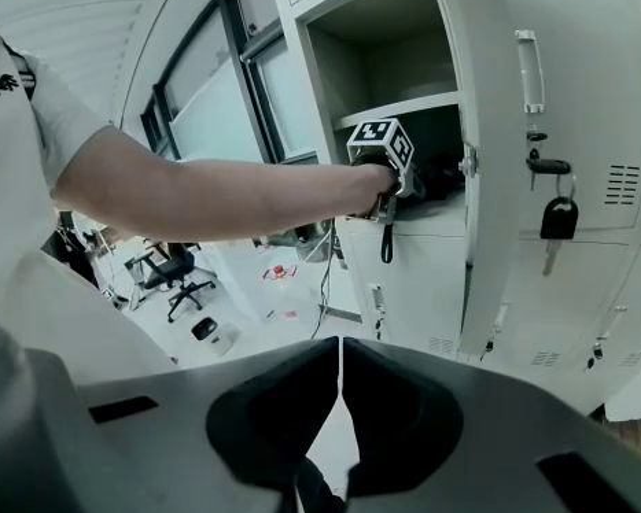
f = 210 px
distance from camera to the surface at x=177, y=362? That's 1552 millimetres.
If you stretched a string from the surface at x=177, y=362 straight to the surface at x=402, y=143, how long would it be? Straight line: 2175 millimetres.
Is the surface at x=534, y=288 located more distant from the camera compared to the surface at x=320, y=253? No
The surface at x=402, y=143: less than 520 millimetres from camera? Yes
